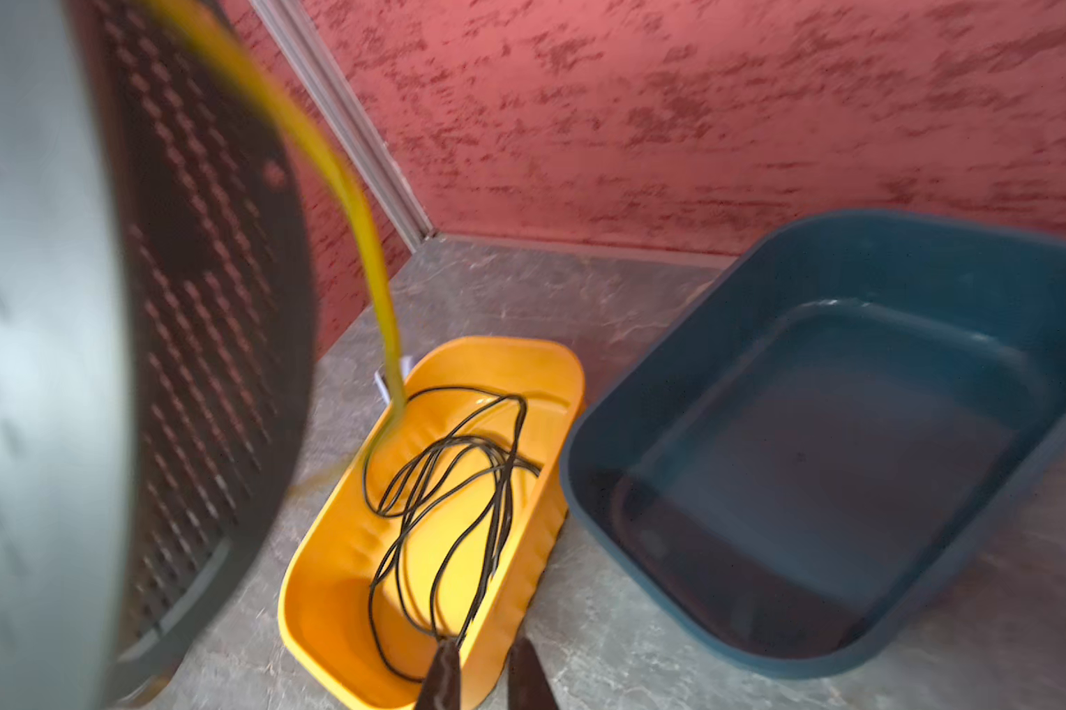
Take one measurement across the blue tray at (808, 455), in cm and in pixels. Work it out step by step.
True span ~ 17.8 cm
Edges: (728, 271), (989, 531)
Span in the image = sqrt((989 - 728)**2 + (531 - 271)**2) = 368 px
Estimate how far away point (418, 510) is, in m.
0.391
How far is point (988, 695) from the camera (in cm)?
19.3
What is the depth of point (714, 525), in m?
0.276
